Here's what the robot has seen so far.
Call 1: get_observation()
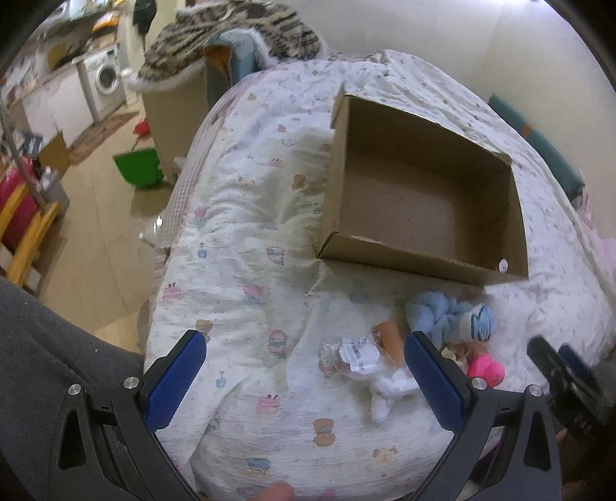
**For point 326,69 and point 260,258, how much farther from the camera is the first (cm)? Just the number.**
42.6

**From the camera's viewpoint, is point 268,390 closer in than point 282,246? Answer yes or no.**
Yes.

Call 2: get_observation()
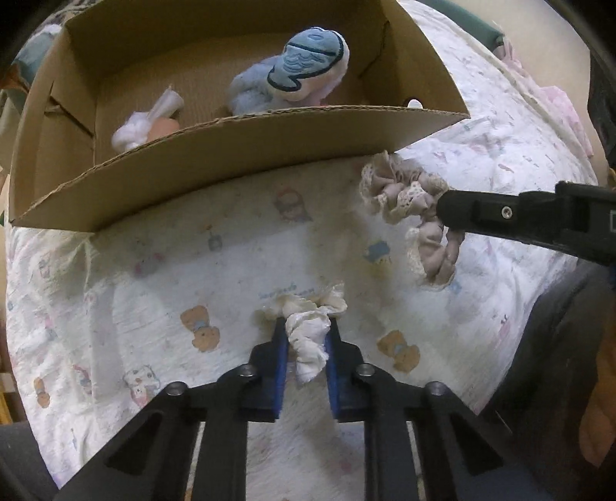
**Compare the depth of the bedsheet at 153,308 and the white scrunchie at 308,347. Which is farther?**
bedsheet

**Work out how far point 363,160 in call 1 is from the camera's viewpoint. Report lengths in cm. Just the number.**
32.4

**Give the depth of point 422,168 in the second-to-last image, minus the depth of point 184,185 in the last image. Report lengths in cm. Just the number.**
19.9

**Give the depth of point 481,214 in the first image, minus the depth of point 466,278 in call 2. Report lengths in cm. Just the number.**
17.7

